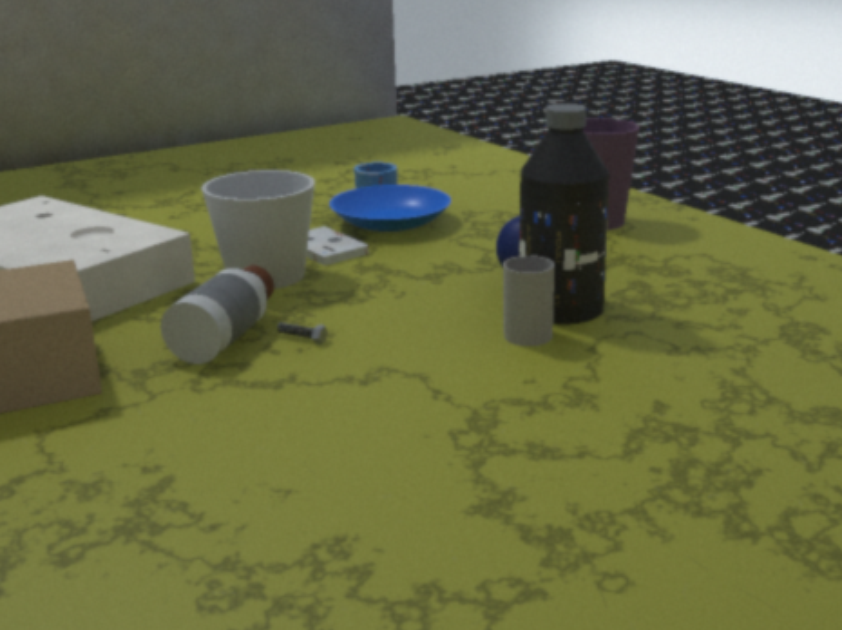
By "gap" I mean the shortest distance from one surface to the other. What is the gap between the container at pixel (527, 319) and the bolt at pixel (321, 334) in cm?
12.9 cm
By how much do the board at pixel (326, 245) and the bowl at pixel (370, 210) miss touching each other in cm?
1.6 cm
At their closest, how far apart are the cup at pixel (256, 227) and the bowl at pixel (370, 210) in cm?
7.9 cm
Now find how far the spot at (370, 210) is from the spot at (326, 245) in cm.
12.1 cm
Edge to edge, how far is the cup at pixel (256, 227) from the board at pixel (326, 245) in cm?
1.8 cm
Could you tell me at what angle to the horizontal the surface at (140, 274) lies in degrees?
90 degrees
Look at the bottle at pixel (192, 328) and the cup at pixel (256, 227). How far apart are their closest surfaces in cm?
3.6 cm
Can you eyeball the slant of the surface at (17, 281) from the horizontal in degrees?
0 degrees
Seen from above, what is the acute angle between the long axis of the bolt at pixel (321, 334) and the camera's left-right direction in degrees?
26 degrees
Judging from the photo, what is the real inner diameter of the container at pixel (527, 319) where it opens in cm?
3.4 cm
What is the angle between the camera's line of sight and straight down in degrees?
67 degrees
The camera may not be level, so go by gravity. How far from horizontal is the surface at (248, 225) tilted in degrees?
80 degrees
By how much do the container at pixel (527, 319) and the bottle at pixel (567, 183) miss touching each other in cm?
0.9 cm
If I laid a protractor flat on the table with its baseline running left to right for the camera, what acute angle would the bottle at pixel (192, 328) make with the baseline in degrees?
72 degrees
